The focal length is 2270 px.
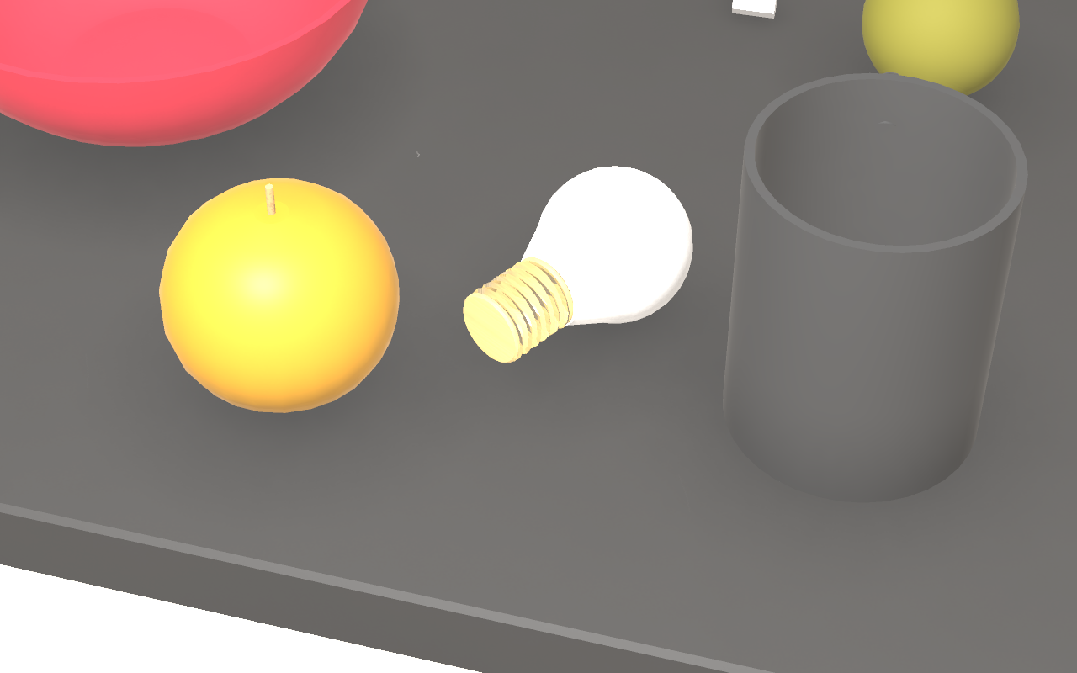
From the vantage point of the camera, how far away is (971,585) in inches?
26.47

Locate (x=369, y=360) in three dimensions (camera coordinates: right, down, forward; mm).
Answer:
(-52, 7, 700)

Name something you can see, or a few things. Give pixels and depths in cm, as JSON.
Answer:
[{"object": "mug", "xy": [860, 320], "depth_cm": 64.4}]

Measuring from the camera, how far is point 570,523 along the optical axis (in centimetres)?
68.9

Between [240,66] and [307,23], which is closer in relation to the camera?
[240,66]

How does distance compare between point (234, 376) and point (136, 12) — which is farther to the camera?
point (136, 12)

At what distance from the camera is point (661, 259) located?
2.368ft

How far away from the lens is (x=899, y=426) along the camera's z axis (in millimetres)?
673

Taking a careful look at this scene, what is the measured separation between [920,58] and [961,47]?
1.5 cm

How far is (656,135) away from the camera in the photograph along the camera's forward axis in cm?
82.5

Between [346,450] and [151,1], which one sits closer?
[346,450]

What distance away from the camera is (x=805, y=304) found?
25.52 inches

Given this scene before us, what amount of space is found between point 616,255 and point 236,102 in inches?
5.81

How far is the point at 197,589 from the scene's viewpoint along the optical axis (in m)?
0.694

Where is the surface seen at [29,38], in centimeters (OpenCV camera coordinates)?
(-19.1, -11.2, 85.2)

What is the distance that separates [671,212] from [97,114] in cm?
19.6

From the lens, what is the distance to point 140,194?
799 millimetres

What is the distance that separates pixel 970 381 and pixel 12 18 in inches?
15.52
